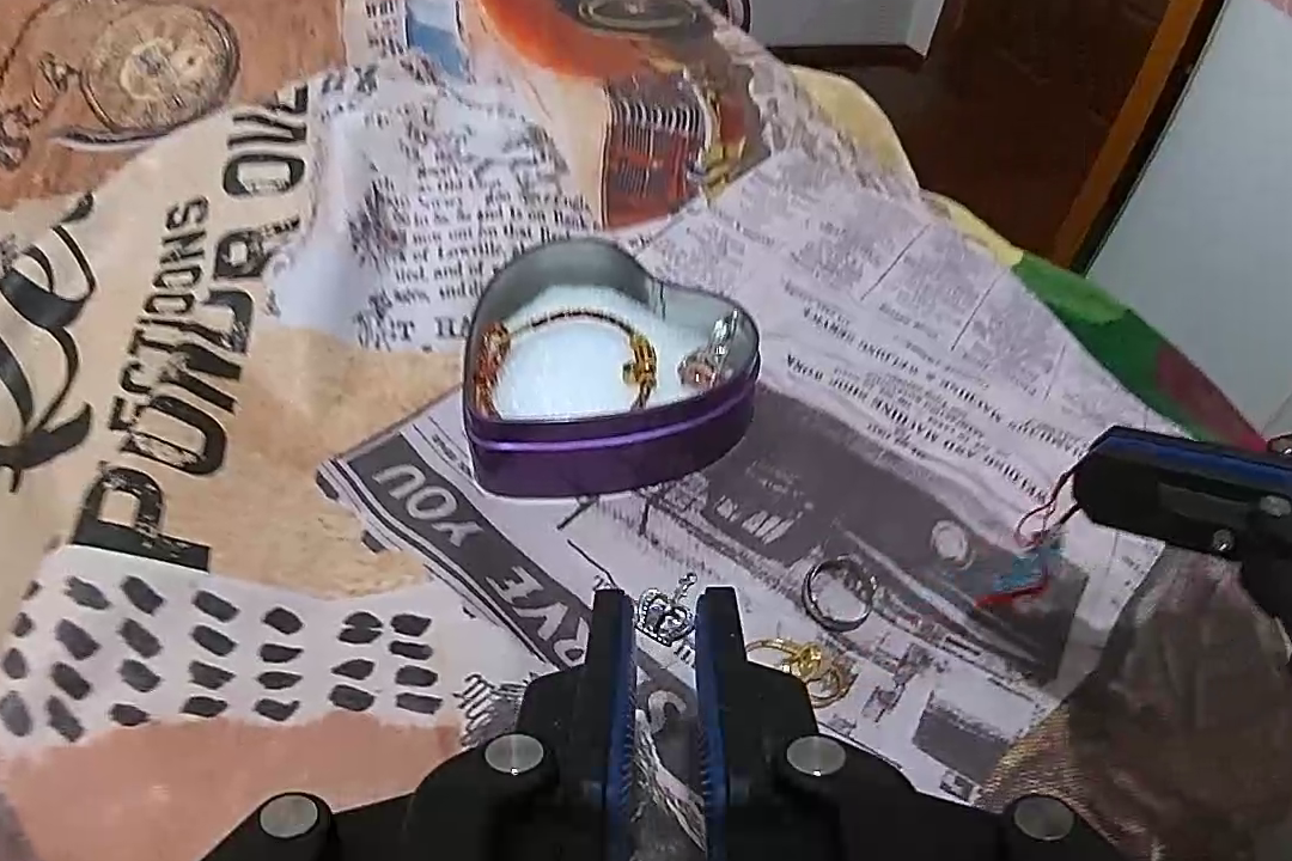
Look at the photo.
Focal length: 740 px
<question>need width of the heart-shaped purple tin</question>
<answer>approx. 3.8 inches</answer>
